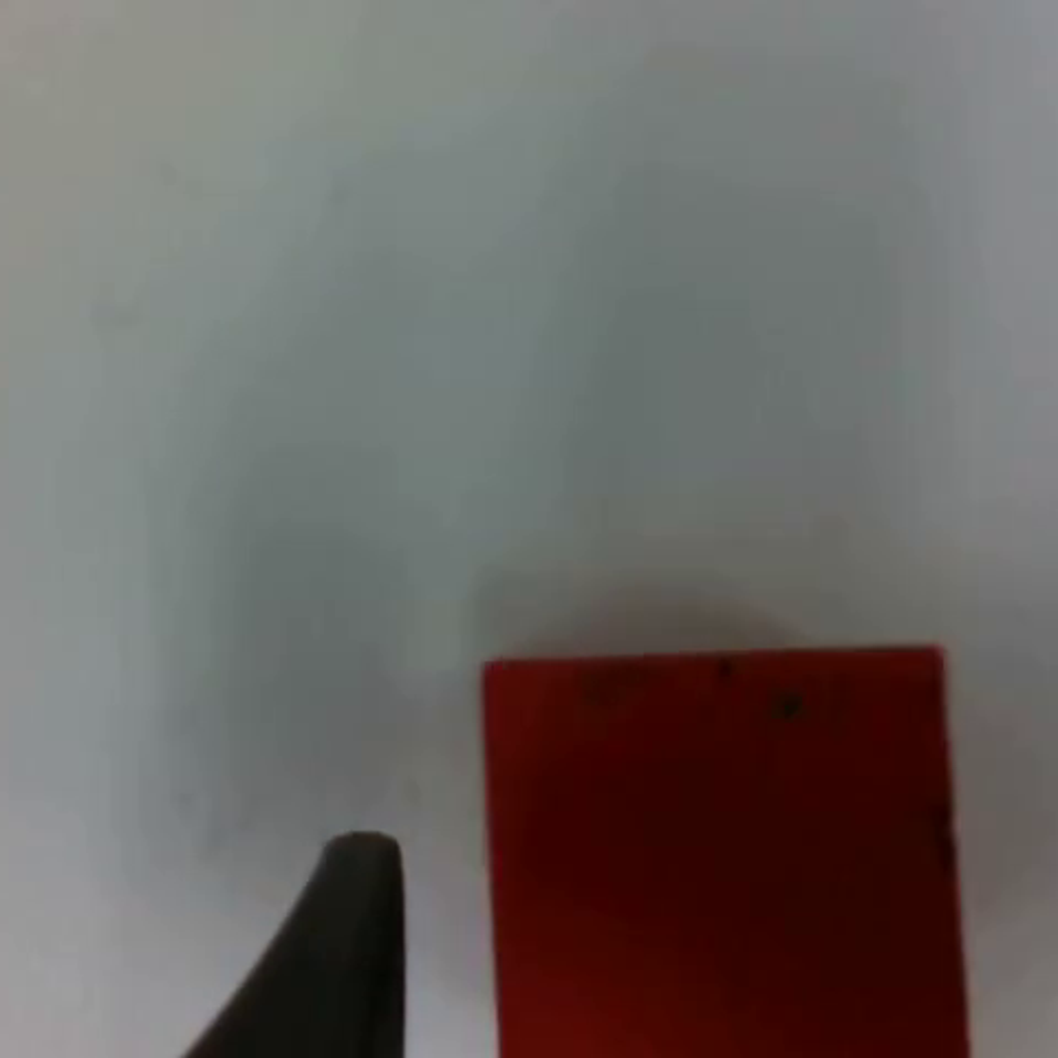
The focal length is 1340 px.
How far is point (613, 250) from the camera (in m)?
0.20
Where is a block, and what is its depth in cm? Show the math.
Position in the image: (719, 847)
Opposite edges: (490, 867), (955, 850)
Size in the image = √((955 − 490)² + (867 − 850)²) = 465 px
Real size ≈ 5.0 cm
Depth = focal length × real size / size in the image = 1340 × 5.0 / 465 = 14.4 cm
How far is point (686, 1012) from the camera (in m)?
0.14
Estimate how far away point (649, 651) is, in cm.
19.0
